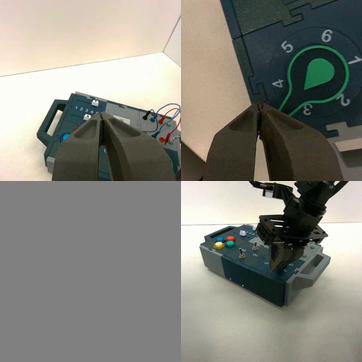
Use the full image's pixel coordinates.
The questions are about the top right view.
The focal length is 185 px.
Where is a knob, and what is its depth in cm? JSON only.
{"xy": [320, 74], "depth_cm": 13.2}
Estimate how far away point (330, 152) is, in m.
0.072
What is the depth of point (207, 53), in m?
0.270
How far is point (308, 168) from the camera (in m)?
0.070
